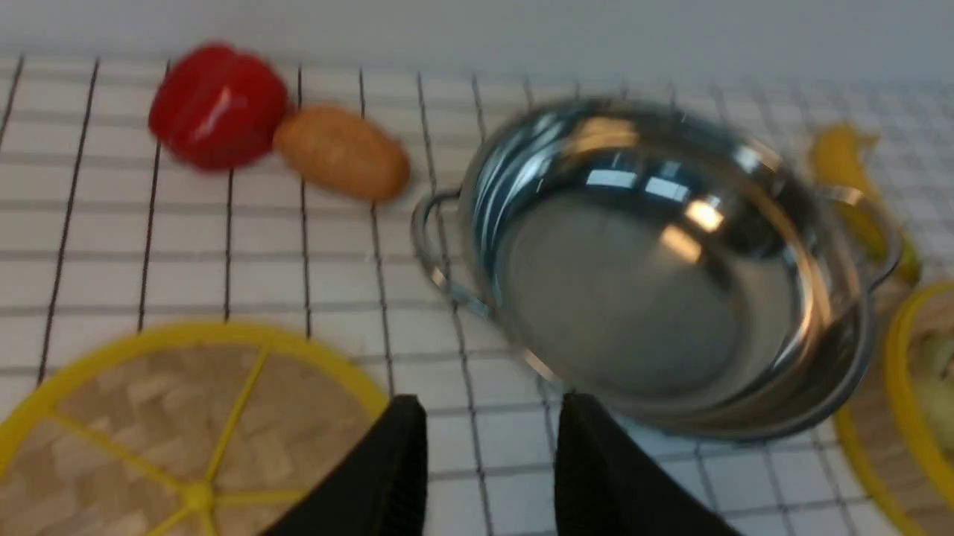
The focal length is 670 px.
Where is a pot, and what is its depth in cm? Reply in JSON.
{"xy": [674, 285], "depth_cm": 48.6}
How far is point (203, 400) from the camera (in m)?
0.355
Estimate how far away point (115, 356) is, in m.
0.366
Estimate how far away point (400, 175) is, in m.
0.450
